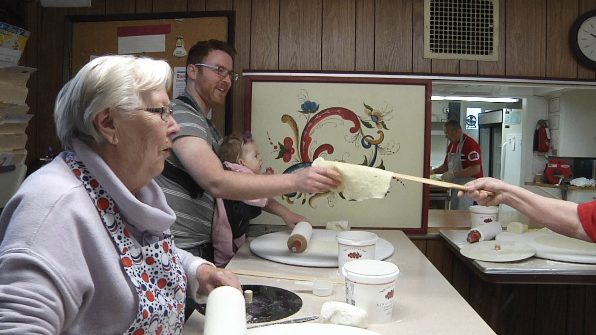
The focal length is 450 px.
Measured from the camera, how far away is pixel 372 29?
2756 mm

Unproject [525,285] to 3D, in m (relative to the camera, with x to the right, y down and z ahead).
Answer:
(1.40, 0.73, 2.79)

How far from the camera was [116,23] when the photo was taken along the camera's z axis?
2.82 meters

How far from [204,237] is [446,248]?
1504 millimetres

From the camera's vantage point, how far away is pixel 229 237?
6.91 feet

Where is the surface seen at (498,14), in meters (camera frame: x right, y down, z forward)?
(1.23, -0.93, 2.76)

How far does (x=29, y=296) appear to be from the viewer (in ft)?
2.69

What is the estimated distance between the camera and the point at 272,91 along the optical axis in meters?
2.74

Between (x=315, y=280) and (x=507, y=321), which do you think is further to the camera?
(x=507, y=321)

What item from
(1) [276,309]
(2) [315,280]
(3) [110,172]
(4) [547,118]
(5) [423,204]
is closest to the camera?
(3) [110,172]

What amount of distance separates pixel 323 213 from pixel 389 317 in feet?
4.83

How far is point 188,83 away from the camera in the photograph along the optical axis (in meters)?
2.23

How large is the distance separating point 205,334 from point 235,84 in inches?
77.6

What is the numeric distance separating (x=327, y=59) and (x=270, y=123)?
0.52m

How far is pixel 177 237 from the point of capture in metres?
1.92

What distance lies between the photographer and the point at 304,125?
9.04 ft

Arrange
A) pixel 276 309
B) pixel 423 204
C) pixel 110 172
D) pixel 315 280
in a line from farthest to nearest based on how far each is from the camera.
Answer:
pixel 423 204, pixel 315 280, pixel 276 309, pixel 110 172

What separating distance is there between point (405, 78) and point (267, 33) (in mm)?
883

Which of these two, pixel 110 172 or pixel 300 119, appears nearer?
pixel 110 172

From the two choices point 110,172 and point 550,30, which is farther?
point 550,30

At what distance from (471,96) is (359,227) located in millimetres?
1260

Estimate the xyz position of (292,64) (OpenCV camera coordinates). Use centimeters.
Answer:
(-4, -63, 276)

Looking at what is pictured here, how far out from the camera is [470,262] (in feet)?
6.91
